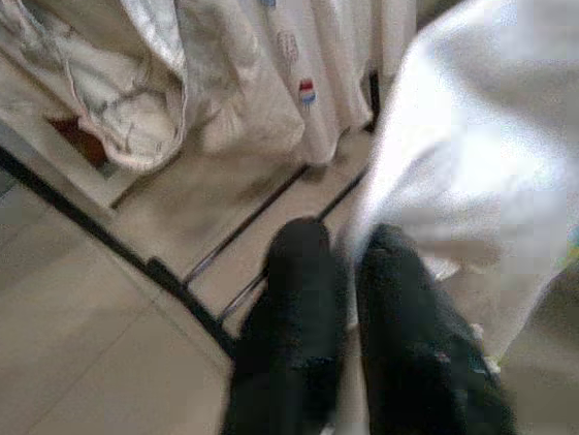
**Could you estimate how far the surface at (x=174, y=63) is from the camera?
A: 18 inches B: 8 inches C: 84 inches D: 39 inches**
A

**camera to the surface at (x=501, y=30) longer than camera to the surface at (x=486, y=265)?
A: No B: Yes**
A

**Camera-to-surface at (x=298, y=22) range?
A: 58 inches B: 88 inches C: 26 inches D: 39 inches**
C

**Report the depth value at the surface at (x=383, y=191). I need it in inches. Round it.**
3 inches

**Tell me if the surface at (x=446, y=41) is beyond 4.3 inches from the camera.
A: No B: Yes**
A

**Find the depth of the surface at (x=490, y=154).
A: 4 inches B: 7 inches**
A

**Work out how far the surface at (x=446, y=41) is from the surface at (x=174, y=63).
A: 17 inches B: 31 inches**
A

